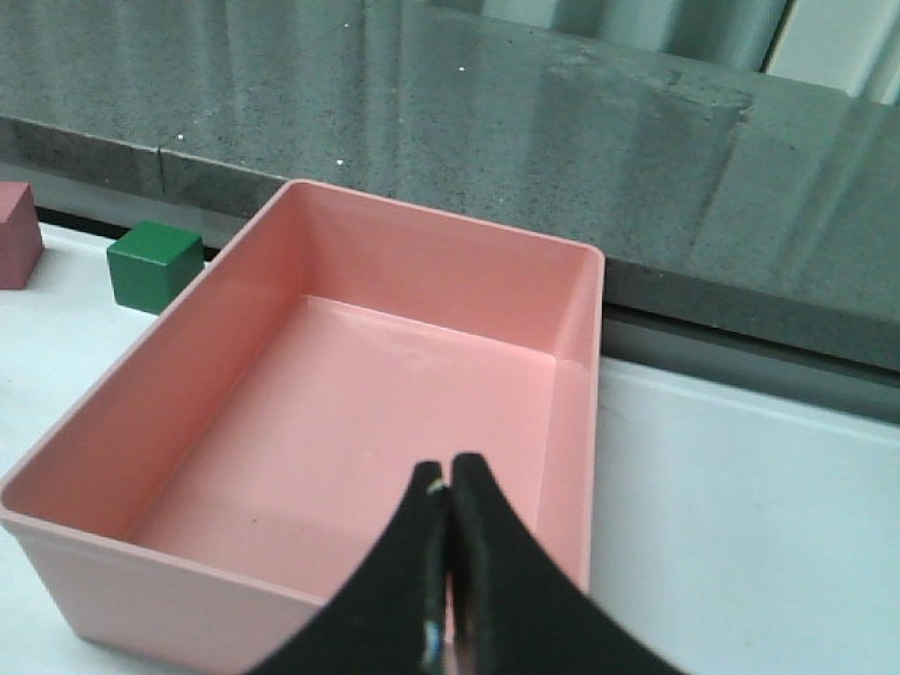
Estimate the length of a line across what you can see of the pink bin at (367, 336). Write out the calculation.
Physical size ≈ 24.8 cm
Edges: (64, 418), (594, 442)
Apparent size = √((594 - 64)² + (442 - 418)²) = 531 px
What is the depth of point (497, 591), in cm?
7.5
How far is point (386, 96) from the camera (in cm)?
70.0
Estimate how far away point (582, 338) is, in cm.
45.8
